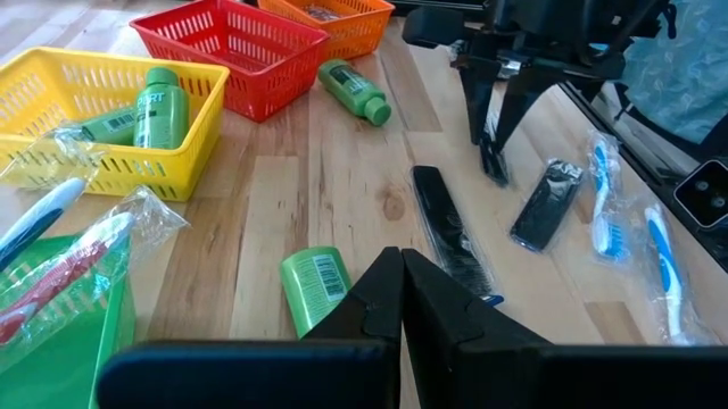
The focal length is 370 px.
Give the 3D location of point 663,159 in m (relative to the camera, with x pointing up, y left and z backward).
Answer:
(0.274, -1.683, -2.063)

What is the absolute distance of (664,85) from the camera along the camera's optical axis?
2045mm

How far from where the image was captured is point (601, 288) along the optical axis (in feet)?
0.828

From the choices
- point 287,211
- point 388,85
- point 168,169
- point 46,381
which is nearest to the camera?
point 46,381

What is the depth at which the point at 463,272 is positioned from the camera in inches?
9.79

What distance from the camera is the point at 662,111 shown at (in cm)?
207.3

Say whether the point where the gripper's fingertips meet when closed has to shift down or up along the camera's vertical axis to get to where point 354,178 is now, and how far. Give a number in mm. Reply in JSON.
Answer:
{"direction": "up", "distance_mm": 43}

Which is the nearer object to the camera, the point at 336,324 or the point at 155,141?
the point at 336,324

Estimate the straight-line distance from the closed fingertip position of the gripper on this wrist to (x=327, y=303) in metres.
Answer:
0.098

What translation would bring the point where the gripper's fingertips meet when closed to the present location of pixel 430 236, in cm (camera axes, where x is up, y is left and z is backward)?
(-0.2, -3.7, -16.0)

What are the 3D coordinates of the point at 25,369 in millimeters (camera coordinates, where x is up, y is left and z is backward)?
(-80, 168, -180)

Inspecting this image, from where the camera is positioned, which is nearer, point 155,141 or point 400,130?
point 155,141

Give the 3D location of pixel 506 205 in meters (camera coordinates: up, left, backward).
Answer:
(0.002, -0.115, -0.303)

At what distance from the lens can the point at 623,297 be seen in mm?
248

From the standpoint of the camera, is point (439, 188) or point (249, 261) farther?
point (439, 188)

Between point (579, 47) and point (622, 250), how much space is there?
154mm

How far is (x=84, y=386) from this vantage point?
7.01 inches

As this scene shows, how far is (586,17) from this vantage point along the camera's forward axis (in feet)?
0.853

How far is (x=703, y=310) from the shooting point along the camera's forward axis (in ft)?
0.806

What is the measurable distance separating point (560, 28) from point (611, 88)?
2686 mm

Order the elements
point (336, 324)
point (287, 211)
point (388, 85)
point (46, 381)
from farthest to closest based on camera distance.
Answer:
1. point (388, 85)
2. point (287, 211)
3. point (46, 381)
4. point (336, 324)

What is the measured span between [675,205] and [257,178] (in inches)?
13.86

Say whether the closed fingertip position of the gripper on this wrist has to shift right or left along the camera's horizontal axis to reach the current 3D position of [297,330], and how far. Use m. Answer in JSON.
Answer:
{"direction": "left", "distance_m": 0.048}

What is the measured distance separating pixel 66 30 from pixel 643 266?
0.628m

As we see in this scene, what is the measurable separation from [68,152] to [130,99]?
169 mm

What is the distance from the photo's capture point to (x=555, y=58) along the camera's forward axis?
27.2 cm

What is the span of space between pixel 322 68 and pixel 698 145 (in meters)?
2.398
